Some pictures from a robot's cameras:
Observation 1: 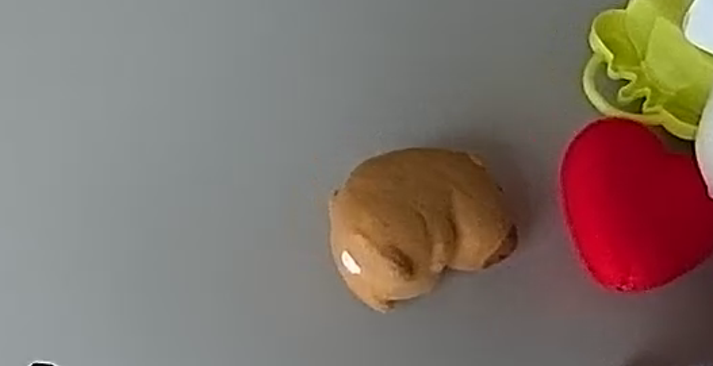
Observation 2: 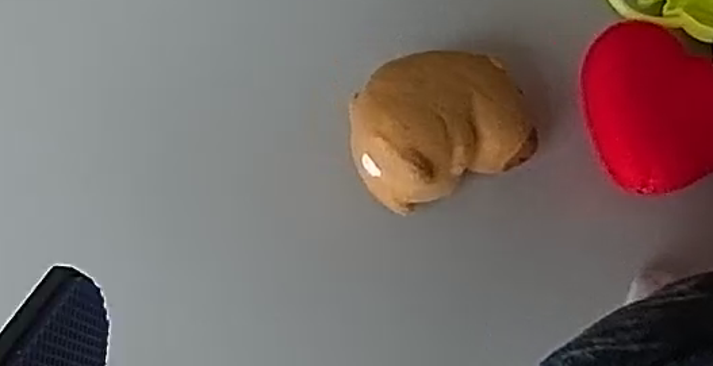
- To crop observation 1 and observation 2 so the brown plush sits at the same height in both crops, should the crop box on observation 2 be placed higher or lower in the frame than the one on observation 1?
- Higher.
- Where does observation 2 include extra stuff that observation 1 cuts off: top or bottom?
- Bottom.
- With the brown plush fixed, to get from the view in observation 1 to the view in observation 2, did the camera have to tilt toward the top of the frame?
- No.
